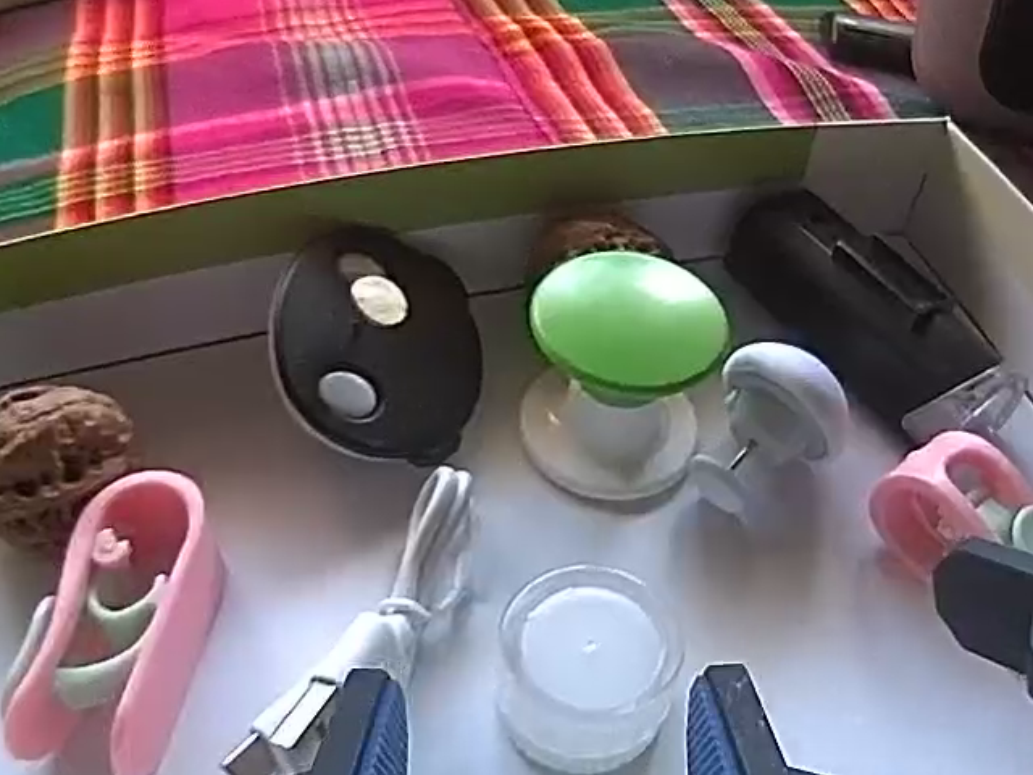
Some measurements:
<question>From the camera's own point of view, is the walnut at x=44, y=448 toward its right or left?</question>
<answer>left</answer>
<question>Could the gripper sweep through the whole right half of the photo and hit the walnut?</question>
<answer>no</answer>
